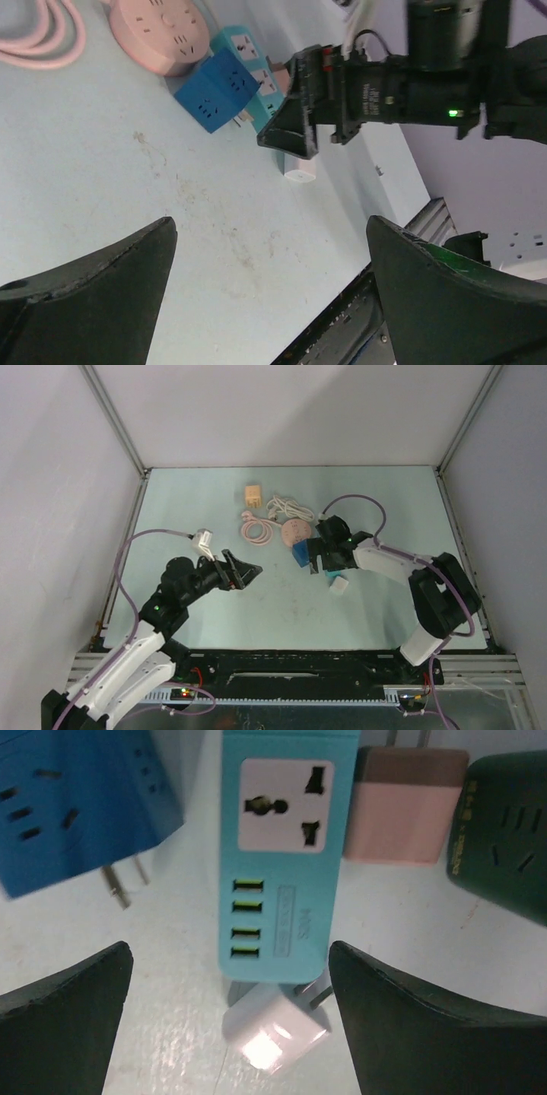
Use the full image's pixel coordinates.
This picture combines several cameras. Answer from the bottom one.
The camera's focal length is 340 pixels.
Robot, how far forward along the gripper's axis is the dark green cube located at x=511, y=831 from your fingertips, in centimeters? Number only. 1.5
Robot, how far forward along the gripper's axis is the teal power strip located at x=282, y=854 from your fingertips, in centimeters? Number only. 2.0
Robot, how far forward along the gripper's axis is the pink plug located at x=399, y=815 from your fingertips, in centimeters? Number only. 2.9
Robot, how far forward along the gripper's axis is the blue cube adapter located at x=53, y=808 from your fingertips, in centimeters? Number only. 0.8
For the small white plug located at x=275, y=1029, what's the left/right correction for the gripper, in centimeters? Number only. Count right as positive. 2.3
